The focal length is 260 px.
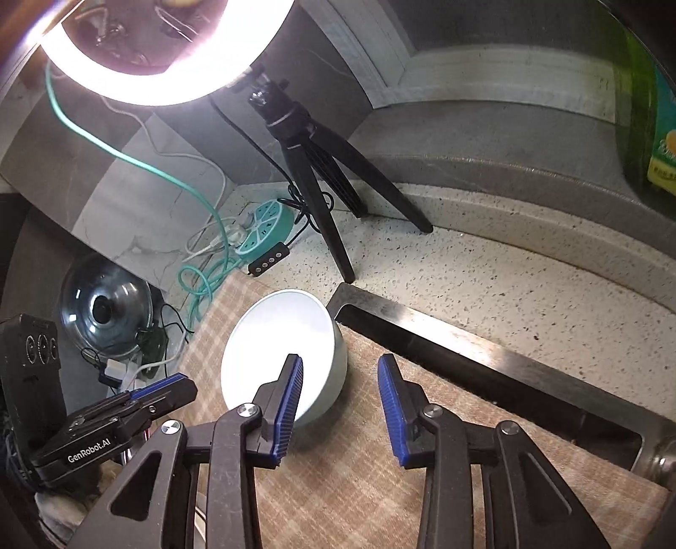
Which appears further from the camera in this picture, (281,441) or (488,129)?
(488,129)

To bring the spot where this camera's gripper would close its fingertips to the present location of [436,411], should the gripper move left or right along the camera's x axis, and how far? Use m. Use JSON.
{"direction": "right", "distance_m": 0.031}

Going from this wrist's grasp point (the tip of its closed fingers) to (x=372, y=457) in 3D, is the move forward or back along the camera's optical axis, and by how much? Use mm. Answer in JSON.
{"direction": "forward", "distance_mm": 32}

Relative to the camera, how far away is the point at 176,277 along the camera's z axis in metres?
0.496

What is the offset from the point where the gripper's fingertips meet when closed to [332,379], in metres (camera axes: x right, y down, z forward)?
(-0.005, 0.016, 0.024)

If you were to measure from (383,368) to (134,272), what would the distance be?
1.830 feet

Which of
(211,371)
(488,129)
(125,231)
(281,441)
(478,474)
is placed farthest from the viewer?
(125,231)

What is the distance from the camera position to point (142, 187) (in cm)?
38.3

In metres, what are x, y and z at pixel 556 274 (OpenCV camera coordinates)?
(0.189, -0.016, 0.169)

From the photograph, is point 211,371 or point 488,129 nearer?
point 488,129

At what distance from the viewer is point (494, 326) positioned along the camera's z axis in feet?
0.612

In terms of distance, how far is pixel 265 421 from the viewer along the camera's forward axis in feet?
0.240

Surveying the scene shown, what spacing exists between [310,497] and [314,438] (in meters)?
0.054

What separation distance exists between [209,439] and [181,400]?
0.372ft

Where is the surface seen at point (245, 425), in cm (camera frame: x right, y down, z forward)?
(-2.8, 4.0, 6.8)

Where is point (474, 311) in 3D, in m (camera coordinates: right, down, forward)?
(0.115, 0.016, 0.202)

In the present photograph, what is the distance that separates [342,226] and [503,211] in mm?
210

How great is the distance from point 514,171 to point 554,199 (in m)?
0.039

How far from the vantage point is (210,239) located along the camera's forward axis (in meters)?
0.522

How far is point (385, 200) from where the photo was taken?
27.3 centimetres

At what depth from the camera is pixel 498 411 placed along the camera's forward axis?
5.22 inches

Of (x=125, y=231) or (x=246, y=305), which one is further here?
(x=125, y=231)

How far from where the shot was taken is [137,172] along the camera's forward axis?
1.190 feet

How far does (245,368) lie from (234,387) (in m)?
0.020

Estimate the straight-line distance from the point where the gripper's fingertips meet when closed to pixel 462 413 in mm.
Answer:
91

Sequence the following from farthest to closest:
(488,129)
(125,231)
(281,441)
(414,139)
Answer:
(125,231), (414,139), (488,129), (281,441)

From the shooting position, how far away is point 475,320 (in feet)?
0.652
